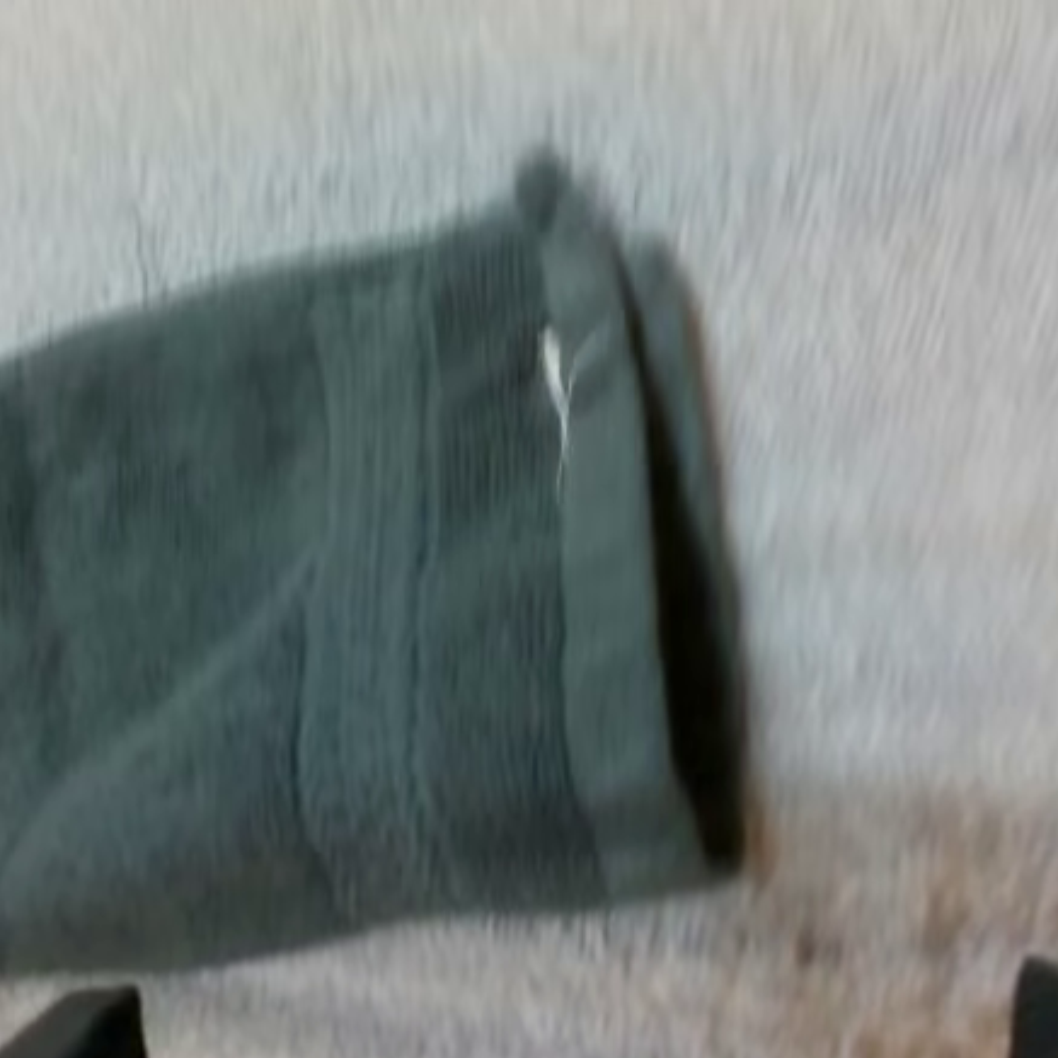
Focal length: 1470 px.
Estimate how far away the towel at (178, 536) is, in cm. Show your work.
Actual size: about 14.0 cm
Edge pixels: (143, 309), (243, 955)
Size in the image = sqrt((243 - 143)^2 + (955 - 309)^2) = 654 px
Depth = focal length * actual size / size in the image = 1470 * 14.0 / 654 = 31.5 cm
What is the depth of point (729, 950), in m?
0.262
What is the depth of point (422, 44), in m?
0.308
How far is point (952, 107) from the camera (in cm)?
25.8
